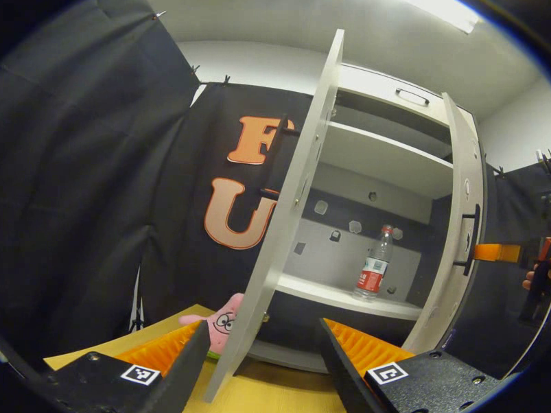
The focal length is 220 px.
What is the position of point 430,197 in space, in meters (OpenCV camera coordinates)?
(0.580, -0.044, 0.671)

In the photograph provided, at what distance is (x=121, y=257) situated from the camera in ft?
2.331

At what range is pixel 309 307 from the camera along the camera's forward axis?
25.49 inches

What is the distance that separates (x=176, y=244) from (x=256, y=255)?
397mm

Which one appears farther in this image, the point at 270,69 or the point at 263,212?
the point at 270,69

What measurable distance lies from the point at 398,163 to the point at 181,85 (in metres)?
1.075

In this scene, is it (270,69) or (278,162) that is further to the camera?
(270,69)

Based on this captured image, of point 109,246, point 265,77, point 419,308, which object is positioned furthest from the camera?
point 265,77

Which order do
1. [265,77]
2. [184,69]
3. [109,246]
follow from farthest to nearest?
[265,77]
[184,69]
[109,246]

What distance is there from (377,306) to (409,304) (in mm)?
221

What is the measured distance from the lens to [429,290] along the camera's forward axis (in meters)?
0.507

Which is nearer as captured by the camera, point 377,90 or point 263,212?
point 377,90

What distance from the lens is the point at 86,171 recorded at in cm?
50.0

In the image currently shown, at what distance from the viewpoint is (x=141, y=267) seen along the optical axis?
0.861m

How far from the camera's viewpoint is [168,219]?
0.931 meters

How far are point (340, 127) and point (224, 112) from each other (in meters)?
0.781

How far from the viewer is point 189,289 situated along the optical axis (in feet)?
3.104

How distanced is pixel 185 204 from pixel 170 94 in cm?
63.1

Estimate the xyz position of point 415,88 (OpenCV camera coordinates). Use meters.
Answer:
(0.457, -0.438, 0.502)

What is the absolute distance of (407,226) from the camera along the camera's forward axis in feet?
2.212

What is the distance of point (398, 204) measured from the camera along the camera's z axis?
69.5 cm

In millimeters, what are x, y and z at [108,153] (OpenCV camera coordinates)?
(-577, -222, 584)

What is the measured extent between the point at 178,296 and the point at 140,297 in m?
0.204
